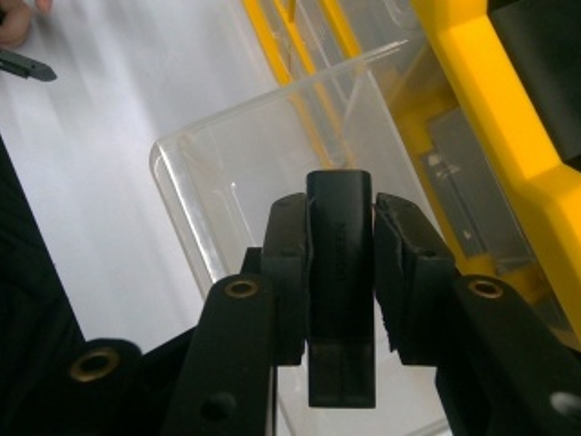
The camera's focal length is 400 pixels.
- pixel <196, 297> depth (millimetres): 409
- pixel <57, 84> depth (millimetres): 431
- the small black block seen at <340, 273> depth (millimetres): 96
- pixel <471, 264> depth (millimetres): 209
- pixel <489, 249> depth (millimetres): 210
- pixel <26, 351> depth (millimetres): 478
